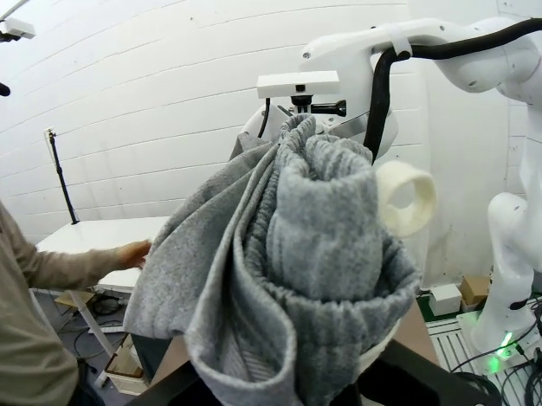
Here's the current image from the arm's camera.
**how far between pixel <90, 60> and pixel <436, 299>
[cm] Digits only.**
238.5

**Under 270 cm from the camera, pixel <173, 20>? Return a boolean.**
True

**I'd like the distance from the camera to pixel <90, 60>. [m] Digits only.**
1.539

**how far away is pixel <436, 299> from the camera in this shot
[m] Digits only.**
1.404

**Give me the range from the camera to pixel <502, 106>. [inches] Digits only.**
53.5

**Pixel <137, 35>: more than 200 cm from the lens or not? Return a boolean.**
False

